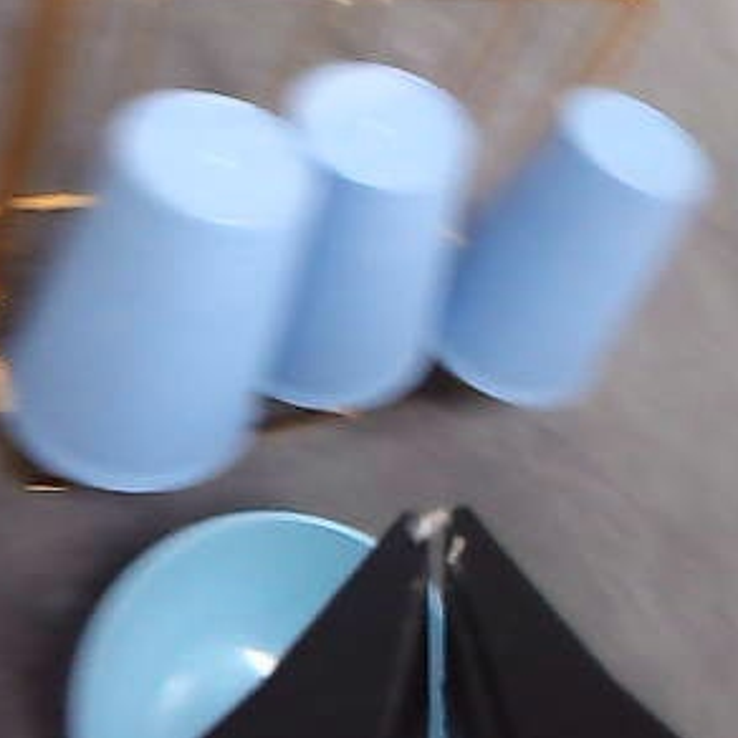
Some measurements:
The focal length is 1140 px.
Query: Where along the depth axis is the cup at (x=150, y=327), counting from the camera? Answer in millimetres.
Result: About 325 millimetres.
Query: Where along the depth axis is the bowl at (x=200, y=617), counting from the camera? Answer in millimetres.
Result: About 365 millimetres.
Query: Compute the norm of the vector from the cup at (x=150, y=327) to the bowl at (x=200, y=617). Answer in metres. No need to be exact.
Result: About 0.10 metres.
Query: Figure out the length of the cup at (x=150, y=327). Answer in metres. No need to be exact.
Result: About 0.13 metres.
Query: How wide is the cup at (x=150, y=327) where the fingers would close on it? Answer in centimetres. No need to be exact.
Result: About 7 centimetres.
